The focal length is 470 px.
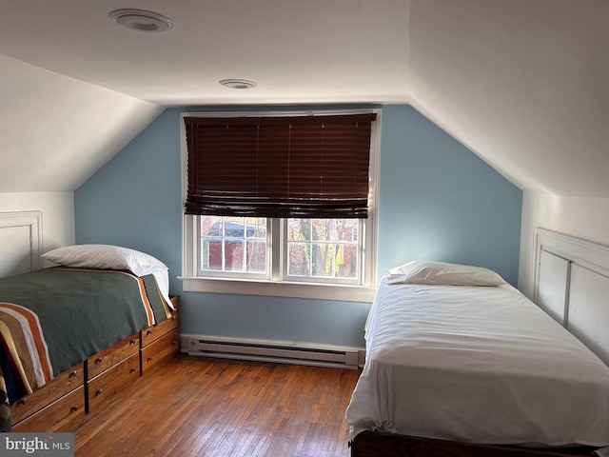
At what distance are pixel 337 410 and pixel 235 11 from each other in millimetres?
2445

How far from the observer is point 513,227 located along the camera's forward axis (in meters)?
3.53

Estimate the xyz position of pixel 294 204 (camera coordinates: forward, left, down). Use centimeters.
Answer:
(374, 8, -19)

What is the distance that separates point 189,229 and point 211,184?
0.45 metres

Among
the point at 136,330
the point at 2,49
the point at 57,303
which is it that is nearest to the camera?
the point at 2,49

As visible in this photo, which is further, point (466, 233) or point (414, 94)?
point (466, 233)

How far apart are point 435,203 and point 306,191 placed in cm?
100

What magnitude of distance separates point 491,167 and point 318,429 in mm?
2240

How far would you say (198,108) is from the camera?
391cm

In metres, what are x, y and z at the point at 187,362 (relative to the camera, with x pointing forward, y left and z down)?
(3.87, 0.96, 1.10)

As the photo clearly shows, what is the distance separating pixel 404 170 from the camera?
11.9ft

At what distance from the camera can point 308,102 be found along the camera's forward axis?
3.52 metres

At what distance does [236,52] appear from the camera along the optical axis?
2.19 metres

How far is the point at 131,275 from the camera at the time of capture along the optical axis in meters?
3.46

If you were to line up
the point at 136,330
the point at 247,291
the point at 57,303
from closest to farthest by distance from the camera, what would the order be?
the point at 57,303 < the point at 136,330 < the point at 247,291

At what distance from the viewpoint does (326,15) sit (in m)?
1.69

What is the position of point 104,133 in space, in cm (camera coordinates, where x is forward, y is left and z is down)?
(361, 154, -73)

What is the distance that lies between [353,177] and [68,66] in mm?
2058

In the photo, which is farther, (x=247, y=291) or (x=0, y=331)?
(x=247, y=291)

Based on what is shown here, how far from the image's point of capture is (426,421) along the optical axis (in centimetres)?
179

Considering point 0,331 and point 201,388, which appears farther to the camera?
point 201,388

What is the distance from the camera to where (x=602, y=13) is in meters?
0.86

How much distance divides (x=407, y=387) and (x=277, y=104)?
8.42ft
